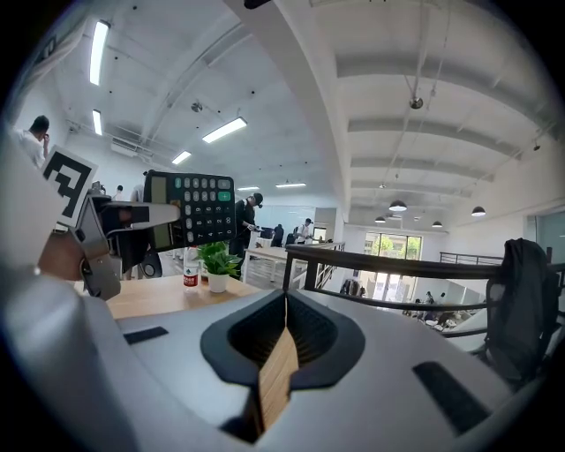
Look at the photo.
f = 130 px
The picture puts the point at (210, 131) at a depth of 3.22 metres.
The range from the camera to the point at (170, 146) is 3.72 metres.
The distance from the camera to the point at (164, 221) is 0.14 metres.
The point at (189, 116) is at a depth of 2.50 metres.
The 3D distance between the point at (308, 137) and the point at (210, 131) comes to 2.91 metres.
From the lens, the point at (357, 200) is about 6.20 metres away.
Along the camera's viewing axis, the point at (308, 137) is 3.33 metres out.
